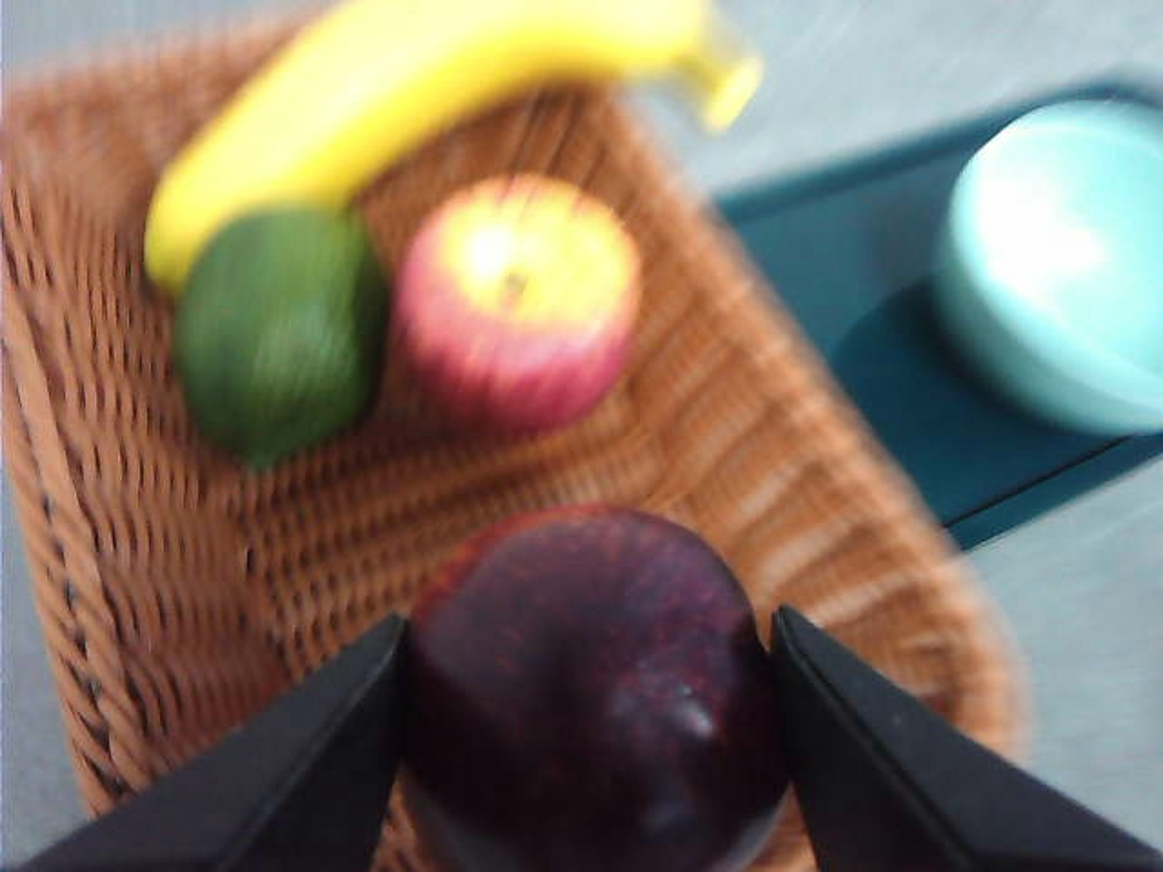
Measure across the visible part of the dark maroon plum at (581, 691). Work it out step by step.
Actual size ≈ 4.8 cm
Edge pixels: (407, 691), (771, 691)
Apparent size = 771 - 407 = 364 px
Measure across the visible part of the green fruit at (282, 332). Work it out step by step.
Actual size ≈ 6.8 cm
Edge pixels: (244, 217), (319, 442)
Apparent size = √((319 - 244)² + (442 - 217)²) = 237 px
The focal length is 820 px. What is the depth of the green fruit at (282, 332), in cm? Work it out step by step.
Depth = focal length × actual size / apparent size = 820 × 6.8 / 237 = 23.5 cm
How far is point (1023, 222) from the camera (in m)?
0.328
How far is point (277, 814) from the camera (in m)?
0.079
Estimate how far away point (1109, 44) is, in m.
0.413
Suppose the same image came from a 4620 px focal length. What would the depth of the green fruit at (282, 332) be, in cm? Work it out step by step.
Depth = focal length × actual size / apparent size = 4620 × 6.8 / 237 = 132.6 cm
